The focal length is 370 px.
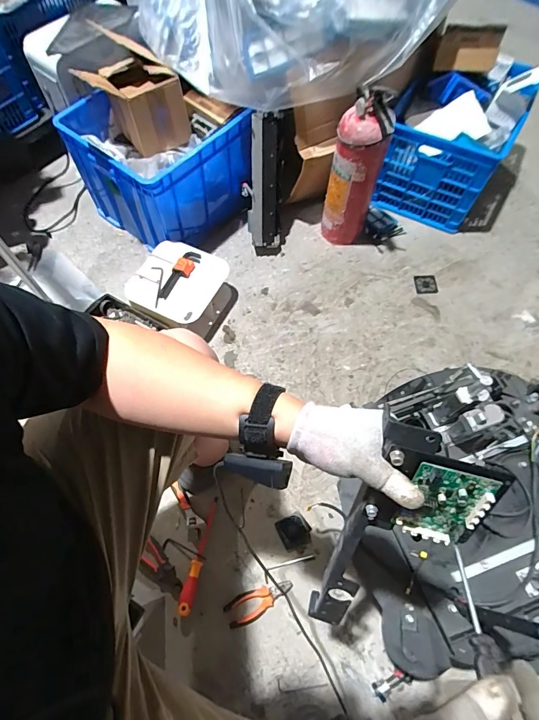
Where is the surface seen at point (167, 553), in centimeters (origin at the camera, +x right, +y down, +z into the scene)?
(-24.1, 45.5, 80.7)

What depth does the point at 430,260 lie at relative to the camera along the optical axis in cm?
123.9

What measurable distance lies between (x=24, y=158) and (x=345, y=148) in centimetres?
113.1

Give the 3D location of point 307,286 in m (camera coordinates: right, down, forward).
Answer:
(0.112, -0.219, 1.186)

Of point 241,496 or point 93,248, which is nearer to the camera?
point 241,496

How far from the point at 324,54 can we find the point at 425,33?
0.262 m

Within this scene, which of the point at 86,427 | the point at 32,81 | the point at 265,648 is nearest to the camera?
the point at 86,427

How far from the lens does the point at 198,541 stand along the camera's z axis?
0.816 meters

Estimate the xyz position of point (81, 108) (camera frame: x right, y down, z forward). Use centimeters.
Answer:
(-54.0, -70.4, 108.5)

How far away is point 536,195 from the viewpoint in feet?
4.564

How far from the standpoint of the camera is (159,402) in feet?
1.179

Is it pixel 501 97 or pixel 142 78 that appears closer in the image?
pixel 142 78

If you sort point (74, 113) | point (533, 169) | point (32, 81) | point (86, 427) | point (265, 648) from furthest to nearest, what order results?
point (533, 169) > point (32, 81) > point (74, 113) > point (265, 648) > point (86, 427)

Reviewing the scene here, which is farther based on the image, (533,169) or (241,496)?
(533,169)

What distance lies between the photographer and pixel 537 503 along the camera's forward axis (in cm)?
73.3

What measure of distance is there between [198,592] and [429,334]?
92.6 centimetres

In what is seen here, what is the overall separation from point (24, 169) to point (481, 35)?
1489 millimetres

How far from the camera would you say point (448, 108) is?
3.938 feet

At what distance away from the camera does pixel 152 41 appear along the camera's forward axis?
3.626ft

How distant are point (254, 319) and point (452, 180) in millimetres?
722

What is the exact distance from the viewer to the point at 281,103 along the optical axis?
1029 millimetres

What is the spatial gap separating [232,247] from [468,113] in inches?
31.15

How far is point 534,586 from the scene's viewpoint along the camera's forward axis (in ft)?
2.140
